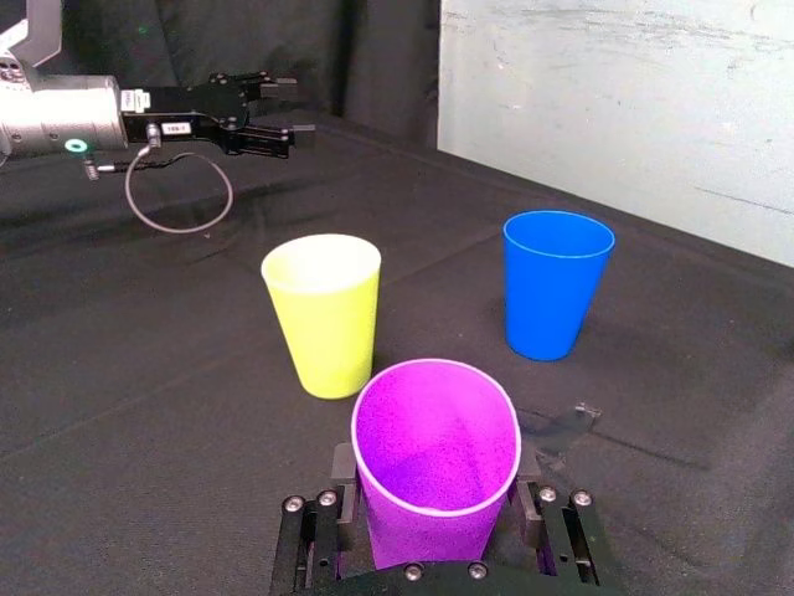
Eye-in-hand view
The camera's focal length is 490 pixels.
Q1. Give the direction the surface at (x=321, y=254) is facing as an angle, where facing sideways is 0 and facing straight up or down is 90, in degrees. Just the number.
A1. 18

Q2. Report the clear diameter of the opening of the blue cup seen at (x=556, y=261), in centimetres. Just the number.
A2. 6.2

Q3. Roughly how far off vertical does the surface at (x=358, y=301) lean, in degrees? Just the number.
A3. 7

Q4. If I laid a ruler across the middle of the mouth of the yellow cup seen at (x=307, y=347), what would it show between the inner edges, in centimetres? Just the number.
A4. 6.0

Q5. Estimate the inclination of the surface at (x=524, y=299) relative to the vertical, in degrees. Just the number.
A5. 7

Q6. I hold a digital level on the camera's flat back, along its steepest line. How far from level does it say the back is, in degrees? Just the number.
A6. 56

